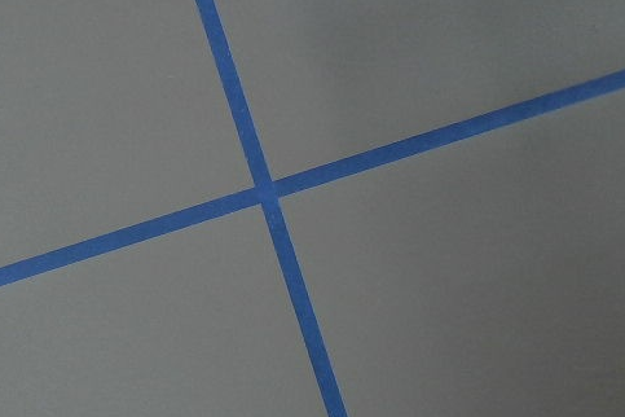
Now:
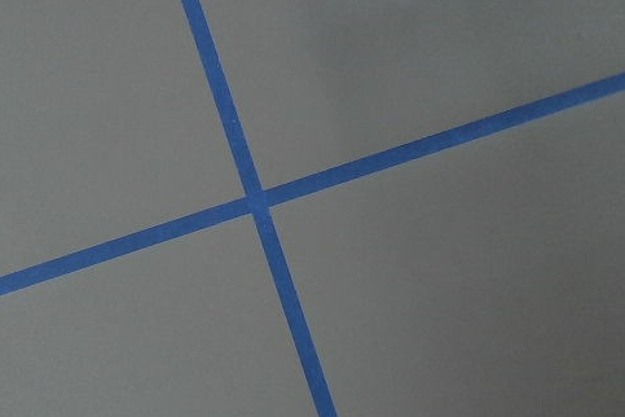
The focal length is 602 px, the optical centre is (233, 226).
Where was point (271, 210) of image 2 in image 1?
[280, 201]
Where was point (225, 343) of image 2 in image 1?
[233, 336]
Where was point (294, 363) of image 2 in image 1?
[302, 356]
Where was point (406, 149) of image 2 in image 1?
[418, 141]
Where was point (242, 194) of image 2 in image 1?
[251, 184]
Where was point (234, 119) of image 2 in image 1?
[244, 109]
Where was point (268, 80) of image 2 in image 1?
[279, 70]
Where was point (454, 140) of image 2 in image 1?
[467, 132]
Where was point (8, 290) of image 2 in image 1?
[13, 280]
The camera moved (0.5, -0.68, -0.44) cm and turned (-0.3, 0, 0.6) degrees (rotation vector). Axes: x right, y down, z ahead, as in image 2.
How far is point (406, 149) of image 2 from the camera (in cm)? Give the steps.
Match in image 1: (418, 141)
Lens distortion: small
Corrected for the turn = (418, 141) rotated by (0.3, 0, -0.6) degrees = (417, 136)
Shift in y = 136 - 149 = -13 px
Pixels from centre = 136 - 226 = -90 px
Depth = (focal length · move down - pixels from centre · move ahead) / shift = (602 · (-0.68) - (-90) · (-0.44)) / (-13) = (-409.36 - 39.6) / (-13) = -448.96 / (-13) = 34.5 cm
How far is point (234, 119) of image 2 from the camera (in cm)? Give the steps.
Match in image 1: (244, 109)
Lens distortion: small
Corrected for the turn = (244, 109) rotated by (0.3, 0, -0.6) degrees = (243, 106)
Shift in y = 106 - 119 = -13 px
Pixels from centre = 106 - 226 = -120 px
Depth = (focal length · move down - pixels from centre · move ahead) / shift = (602 · (-0.68) - (-120) · (-0.44)) / (-13) = (-409.36 - 52.8) / (-13) = -462.16 / (-13) = 35.6 cm
